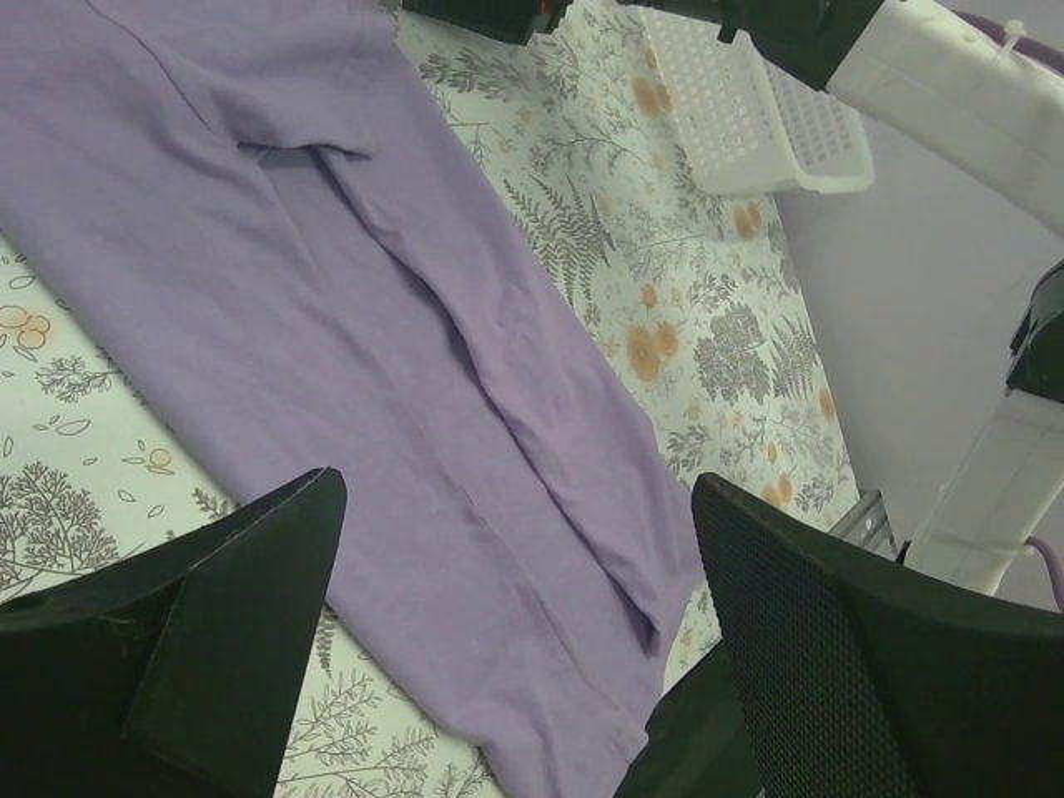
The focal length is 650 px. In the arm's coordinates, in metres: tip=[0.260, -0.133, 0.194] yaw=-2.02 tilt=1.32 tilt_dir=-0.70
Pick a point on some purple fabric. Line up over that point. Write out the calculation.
Purple fabric: pixel (250, 198)
Spot straight below the gripper: (221, 546)
Gap right in the picture: about -0.015 m (as if seen from straight overhead; perspective puts the point's pixel right of the landing spot)
Gap up in the picture: about 0.157 m
Picture right, in the arm's axes = (cos(yaw), sin(yaw)) = (cos(-2.02), sin(-2.02)) = (-0.434, -0.901)
Picture up, in the arm's axes = (-sin(yaw), cos(yaw)) = (0.901, -0.434)
Move = gap right * picture right + gap up * picture up = -0.015 * (-0.434, -0.901) + 0.157 * (0.901, -0.434) = (0.148, -0.055) m
Goal = tip + move = (0.260, -0.133) + (0.148, -0.055) = (0.408, -0.188) m
Length of the move = sqrt(0.148^2 + (-0.055)^2) = 0.158 m
Lined up to begin with (within 0.02 m)? 0.158 >= 0.02, so no
